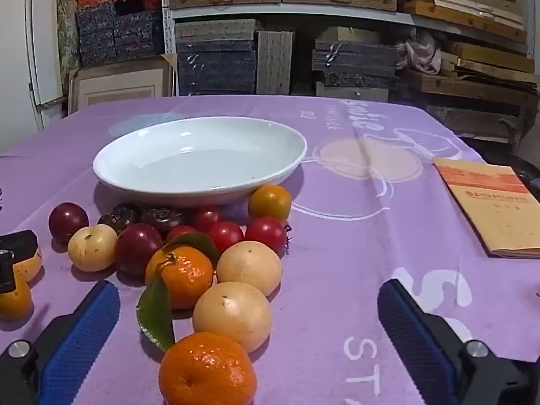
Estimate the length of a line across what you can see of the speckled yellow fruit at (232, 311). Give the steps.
True size ≈ 4.4 cm
Edges: (199, 298), (271, 327)
Size in pixels = √((271 - 199)² + (327 - 298)²) = 78 px
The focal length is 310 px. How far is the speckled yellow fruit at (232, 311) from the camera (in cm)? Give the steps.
Depth = focal length × true size / size in pixels = 310 × 4.4 / 78 = 17.5 cm
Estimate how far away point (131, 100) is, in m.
0.84
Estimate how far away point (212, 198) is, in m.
0.27
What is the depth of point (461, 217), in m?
0.29
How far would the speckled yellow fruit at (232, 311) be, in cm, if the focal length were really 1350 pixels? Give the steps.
Depth = focal length × true size / size in pixels = 1350 × 4.4 / 78 = 76.2 cm
